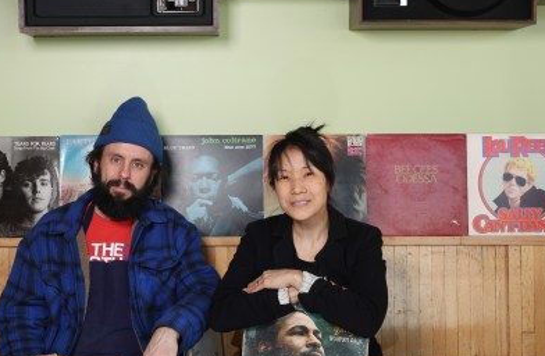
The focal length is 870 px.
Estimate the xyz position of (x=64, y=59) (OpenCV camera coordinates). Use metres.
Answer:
(-0.76, -0.44, 3.16)

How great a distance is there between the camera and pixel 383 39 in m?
3.22

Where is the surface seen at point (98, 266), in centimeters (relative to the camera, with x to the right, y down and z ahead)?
(-53, 27, 265)

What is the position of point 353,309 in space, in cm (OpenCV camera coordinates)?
(21, 34, 229)

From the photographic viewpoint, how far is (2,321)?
2.62 meters

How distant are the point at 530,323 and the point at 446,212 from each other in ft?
1.64

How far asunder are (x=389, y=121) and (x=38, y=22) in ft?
4.26

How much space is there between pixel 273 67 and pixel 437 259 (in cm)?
91

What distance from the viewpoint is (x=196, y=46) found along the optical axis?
3.17 meters

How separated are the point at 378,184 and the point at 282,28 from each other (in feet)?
2.18

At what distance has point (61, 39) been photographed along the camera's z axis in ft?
10.3

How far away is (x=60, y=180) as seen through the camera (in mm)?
3129

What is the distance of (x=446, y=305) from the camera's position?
10.5 feet

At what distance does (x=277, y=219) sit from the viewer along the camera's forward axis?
2687 mm

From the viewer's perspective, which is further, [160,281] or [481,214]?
[481,214]

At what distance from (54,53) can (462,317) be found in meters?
1.76

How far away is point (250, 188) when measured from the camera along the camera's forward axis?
3.16 m

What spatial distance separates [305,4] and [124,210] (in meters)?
1.06

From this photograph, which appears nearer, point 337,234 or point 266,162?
point 337,234

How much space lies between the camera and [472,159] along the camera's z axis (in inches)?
127

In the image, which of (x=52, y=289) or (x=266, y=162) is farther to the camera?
(x=266, y=162)
